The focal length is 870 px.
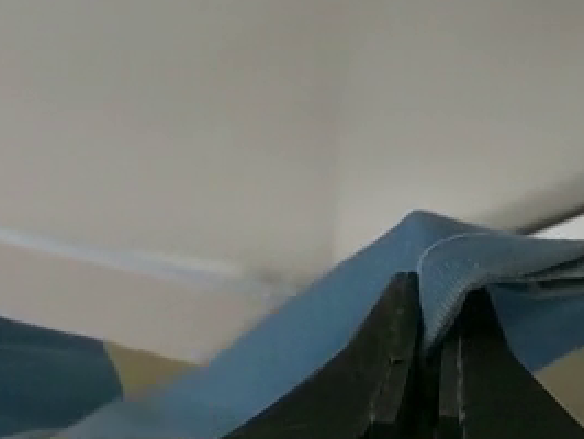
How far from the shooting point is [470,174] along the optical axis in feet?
2.05

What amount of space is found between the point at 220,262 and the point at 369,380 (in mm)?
791

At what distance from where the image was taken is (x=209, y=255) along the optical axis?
2.856ft

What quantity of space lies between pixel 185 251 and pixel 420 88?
401 millimetres

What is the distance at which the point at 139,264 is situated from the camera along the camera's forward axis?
2.958 feet

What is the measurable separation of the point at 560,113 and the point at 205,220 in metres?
0.35

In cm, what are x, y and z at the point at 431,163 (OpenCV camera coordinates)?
(10.0, -4.0, 61.3)

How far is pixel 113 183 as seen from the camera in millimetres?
710

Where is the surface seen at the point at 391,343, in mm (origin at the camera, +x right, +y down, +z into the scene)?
(13, 16, 110)

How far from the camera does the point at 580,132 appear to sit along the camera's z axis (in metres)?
0.54

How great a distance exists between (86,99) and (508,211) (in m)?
0.33

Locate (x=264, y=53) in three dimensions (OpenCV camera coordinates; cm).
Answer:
(-1.4, -9.4, 50.0)

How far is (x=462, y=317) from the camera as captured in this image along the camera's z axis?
11.8 cm

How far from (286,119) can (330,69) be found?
7.7 cm

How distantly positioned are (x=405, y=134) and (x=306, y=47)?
119 mm

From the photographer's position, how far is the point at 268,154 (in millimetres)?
630

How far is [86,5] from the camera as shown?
0.47m

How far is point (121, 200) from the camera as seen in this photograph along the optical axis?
29.41 inches
